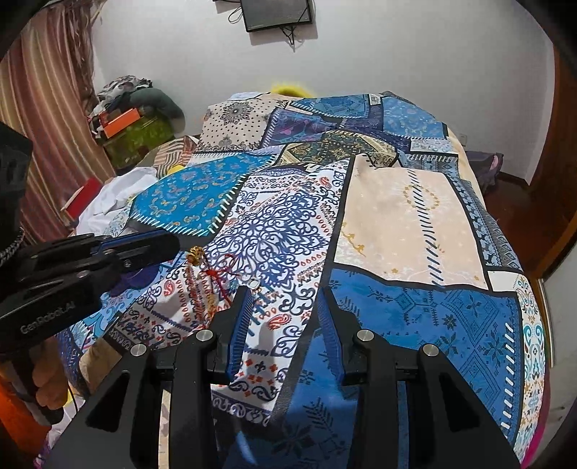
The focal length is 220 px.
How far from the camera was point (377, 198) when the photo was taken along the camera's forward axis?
0.250 meters

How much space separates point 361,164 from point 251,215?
17.4cm

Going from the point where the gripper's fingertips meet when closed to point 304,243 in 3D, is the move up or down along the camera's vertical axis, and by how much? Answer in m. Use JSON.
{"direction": "up", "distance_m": 0.032}

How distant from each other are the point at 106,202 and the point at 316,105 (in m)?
0.863

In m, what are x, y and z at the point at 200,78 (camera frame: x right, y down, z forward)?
(-0.582, -1.152, 1.217)

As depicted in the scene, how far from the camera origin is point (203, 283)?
184mm

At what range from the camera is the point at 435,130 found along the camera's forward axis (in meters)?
0.467

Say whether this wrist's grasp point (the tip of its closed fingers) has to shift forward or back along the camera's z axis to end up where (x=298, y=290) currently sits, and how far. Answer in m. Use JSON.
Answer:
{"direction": "forward", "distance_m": 0.037}

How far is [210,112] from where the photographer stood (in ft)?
2.016

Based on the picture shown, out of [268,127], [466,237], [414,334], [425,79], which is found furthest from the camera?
[425,79]

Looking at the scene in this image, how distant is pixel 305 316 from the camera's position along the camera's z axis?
0.148 meters

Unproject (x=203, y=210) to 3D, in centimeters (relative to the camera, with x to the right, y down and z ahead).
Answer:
(-11.6, -4.3, 31.7)

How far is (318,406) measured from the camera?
9.4cm

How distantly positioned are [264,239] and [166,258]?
9.3cm

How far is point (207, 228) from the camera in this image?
0.974 ft

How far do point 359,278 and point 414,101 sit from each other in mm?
1481

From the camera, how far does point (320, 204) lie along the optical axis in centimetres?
22.2

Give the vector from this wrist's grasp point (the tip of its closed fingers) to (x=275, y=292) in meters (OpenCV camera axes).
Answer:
(-0.005, 0.005, 0.040)

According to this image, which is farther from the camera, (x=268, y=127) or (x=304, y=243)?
(x=268, y=127)

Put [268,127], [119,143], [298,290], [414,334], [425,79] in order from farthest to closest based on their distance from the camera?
[119,143] → [425,79] → [268,127] → [298,290] → [414,334]

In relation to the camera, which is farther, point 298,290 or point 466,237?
point 466,237

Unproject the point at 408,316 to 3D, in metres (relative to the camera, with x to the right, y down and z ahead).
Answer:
(0.093, 0.057, 0.137)

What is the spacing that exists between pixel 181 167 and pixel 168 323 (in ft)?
1.823

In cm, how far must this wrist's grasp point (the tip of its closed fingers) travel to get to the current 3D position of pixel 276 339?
2.9

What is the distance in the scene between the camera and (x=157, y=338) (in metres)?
0.145

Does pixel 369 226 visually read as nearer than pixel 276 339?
No

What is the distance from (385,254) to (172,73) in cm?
185.0
